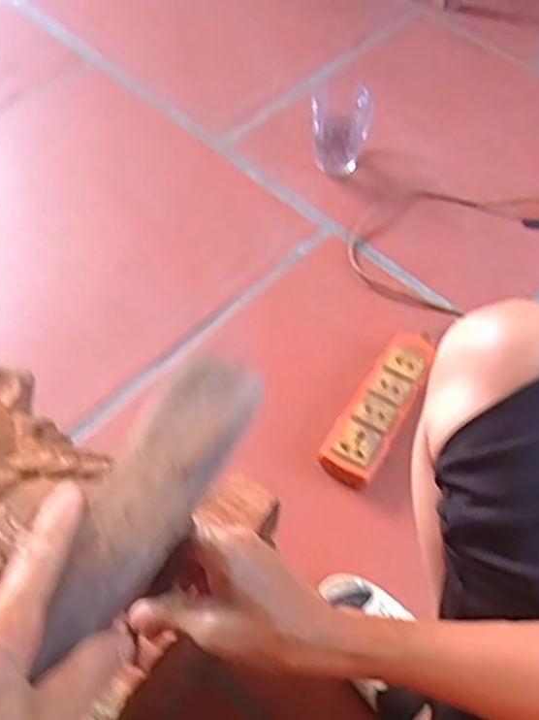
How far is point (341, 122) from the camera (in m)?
0.97
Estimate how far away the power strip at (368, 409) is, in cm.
81.3
